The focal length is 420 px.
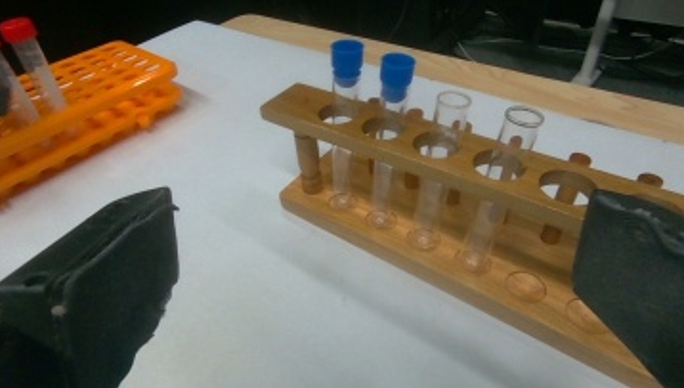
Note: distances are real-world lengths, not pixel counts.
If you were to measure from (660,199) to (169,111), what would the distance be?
1.325 ft

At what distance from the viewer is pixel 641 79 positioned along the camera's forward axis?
1555mm

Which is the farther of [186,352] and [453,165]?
[186,352]

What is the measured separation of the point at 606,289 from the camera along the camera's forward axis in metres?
0.081

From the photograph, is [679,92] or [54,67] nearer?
[54,67]

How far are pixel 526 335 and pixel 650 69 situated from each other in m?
1.844

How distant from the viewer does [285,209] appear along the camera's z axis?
0.979 ft

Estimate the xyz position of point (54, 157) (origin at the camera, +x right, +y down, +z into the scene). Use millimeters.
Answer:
(-241, -30, 340)

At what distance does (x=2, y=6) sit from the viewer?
857mm

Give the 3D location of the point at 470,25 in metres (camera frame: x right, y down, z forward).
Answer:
(0.616, -0.805, 1.972)

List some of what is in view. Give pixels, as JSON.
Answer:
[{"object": "wooden rack", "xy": [461, 190]}]

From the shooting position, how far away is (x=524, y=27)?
162.3 centimetres

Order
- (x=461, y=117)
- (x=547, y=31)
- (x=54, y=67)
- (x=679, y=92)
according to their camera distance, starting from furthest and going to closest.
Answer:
(x=547, y=31), (x=679, y=92), (x=54, y=67), (x=461, y=117)

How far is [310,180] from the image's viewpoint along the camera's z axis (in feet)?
0.916

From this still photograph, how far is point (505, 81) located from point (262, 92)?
26.1 centimetres

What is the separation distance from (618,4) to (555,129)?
1409mm

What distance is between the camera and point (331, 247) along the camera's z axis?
27.1 cm

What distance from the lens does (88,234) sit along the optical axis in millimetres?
68
